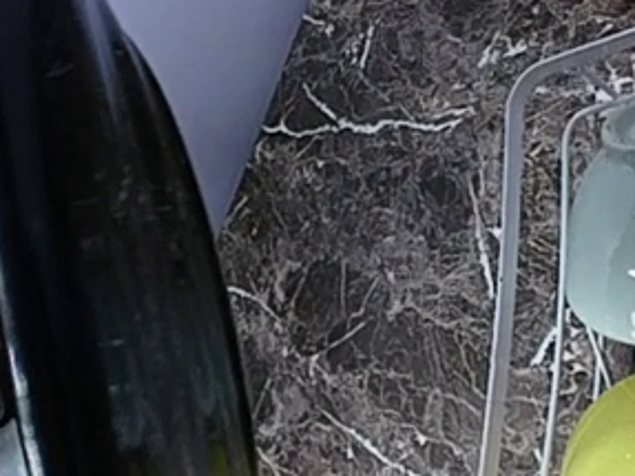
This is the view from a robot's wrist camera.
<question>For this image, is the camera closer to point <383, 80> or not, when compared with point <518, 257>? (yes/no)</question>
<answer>No.</answer>
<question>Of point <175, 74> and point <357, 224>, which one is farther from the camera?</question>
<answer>point <175, 74></answer>
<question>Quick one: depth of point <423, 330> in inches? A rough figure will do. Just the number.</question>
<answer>20</answer>
